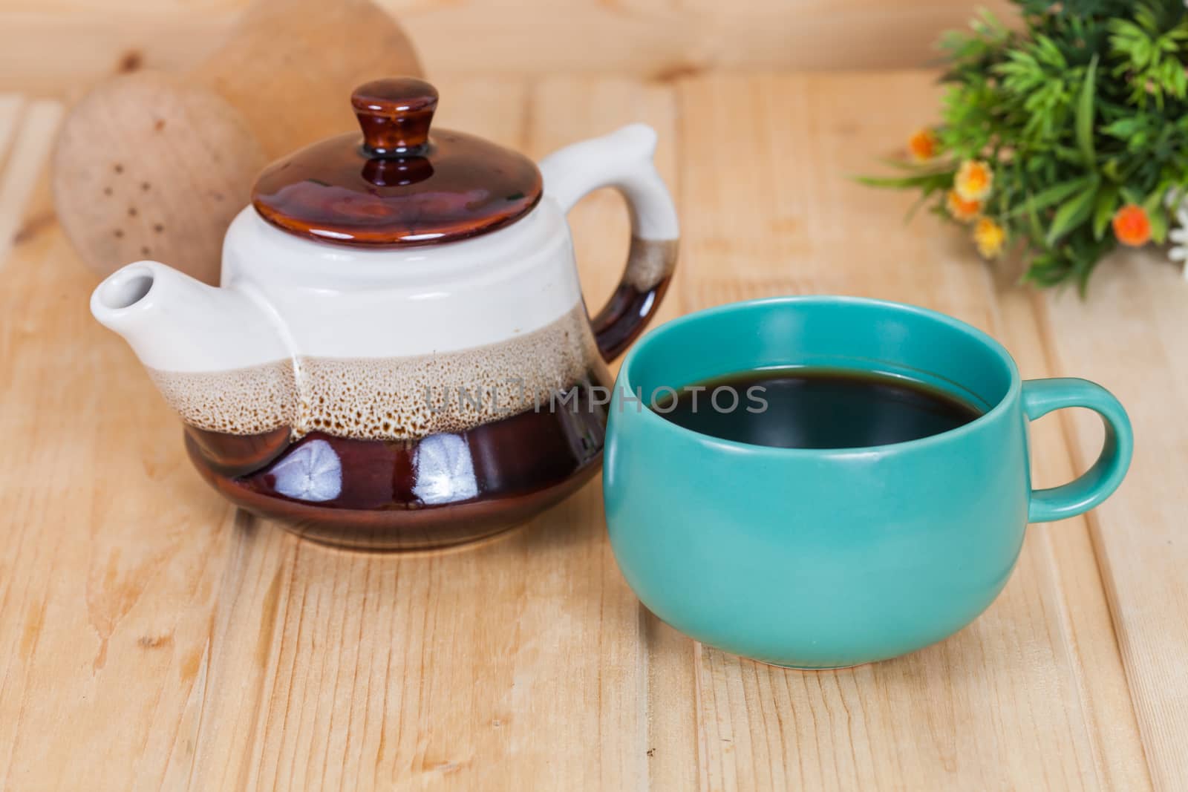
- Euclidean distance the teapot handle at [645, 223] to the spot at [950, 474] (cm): 16
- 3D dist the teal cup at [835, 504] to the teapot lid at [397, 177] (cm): 15
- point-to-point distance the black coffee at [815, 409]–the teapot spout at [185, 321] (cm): 16
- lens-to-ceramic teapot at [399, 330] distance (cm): 50
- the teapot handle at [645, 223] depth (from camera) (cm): 58
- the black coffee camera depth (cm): 50
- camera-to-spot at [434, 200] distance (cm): 50
